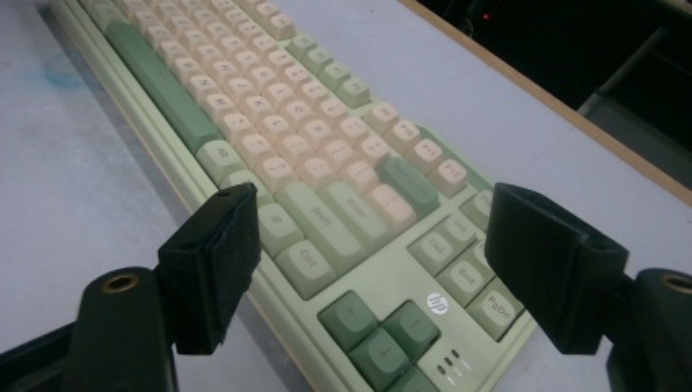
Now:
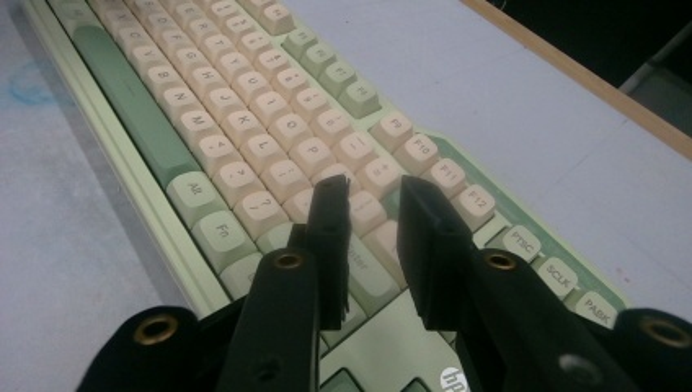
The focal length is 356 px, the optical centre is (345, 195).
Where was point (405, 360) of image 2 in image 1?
[399, 286]
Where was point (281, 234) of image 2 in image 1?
[296, 190]
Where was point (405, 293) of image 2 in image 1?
[397, 239]
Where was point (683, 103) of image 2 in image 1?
[627, 130]
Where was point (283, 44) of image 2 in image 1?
[286, 48]
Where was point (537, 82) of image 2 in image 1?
[500, 94]
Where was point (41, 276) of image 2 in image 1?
[87, 223]
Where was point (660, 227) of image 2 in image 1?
[600, 211]
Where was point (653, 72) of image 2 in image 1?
[602, 101]
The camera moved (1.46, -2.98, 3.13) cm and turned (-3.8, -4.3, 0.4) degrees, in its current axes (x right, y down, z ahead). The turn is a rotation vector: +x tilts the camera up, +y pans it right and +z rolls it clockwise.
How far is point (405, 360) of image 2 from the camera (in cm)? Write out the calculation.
Same point in image 1: (399, 286)
Lens distortion: small
Corrected for the turn = (399, 286) rotated by (3.8, 4.3, -0.4) degrees = (426, 262)
Shift in y = 262 - 360 = -98 px
Pixels from centre = 262 - 195 = 67 px
Depth = (focal length × move down - pixels from centre × move ahead) / shift = (356 × (-2.98) - 67 × 3.13) / (-98) = (-1060.88 - 209.71) / (-98) = -1270.59 / (-98) = 13.0 cm
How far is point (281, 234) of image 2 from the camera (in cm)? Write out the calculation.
Same point in image 1: (296, 190)
Lens distortion: small
Corrected for the turn = (296, 190) rotated by (3.8, 4.3, -0.4) degrees = (323, 167)
Shift in y = 167 - 234 = -67 px
Pixels from centre = 167 - 195 = -28 px
Depth = (focal length × move down - pixels from centre × move ahead) / shift = (356 × (-2.98) - (-28) × 3.13) / (-67) = (-1060.88 - (-87.64)) / (-67) = -973.24 / (-67) = 14.5 cm
